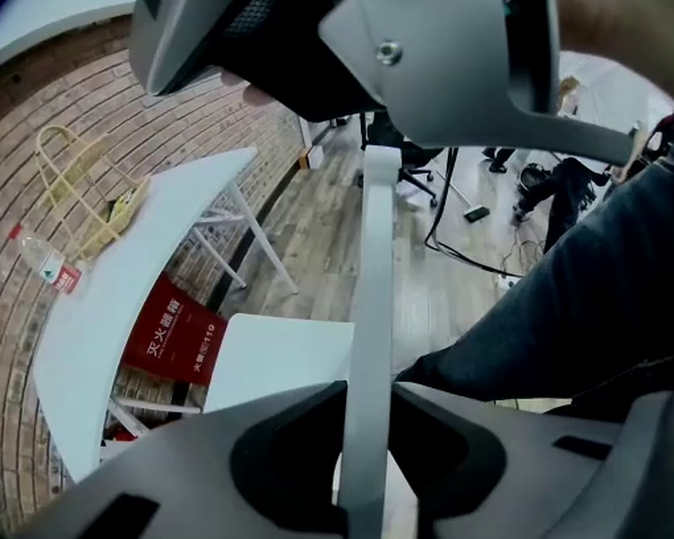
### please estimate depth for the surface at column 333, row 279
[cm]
110.6cm

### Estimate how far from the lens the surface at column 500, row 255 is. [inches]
40.1in

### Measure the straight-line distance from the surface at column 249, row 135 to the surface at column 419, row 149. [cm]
110.8cm

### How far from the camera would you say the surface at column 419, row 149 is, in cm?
102.1cm

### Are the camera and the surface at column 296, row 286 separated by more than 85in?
nope

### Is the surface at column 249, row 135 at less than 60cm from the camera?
nope

